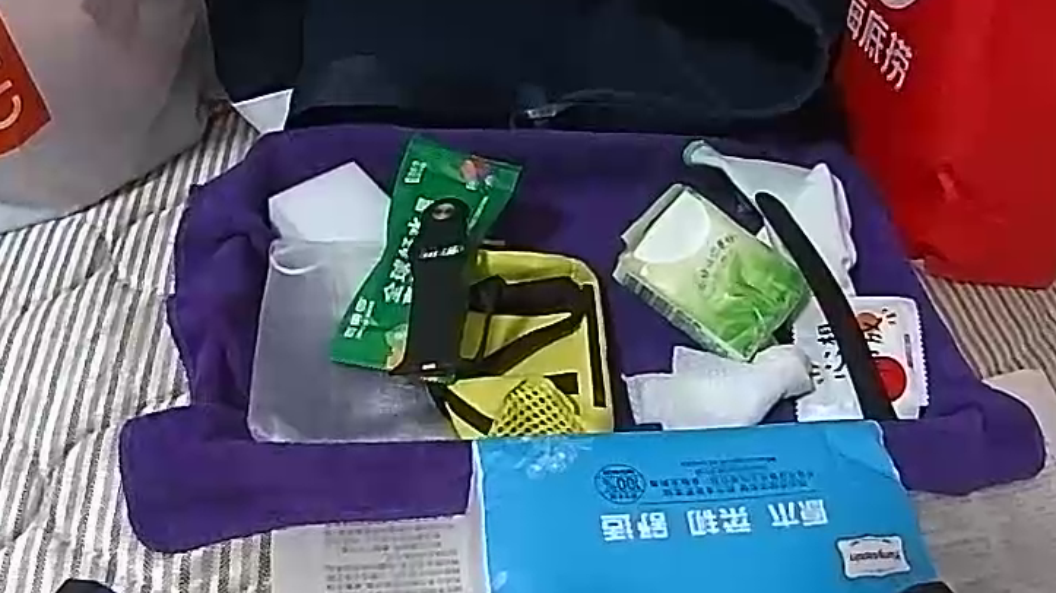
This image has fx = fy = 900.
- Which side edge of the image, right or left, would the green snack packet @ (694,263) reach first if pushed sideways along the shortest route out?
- Right.
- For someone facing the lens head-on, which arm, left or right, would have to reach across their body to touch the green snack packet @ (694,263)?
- Right.
